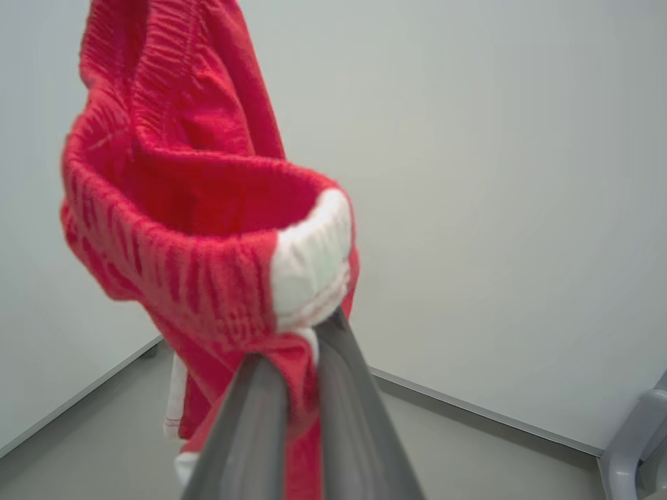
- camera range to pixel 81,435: 60.8 centimetres.
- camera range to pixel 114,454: 58.8 centimetres.
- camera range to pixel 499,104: 50.8 centimetres.
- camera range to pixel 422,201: 60.1 centimetres.
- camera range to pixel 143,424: 65.0 centimetres.
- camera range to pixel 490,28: 47.3 centimetres.
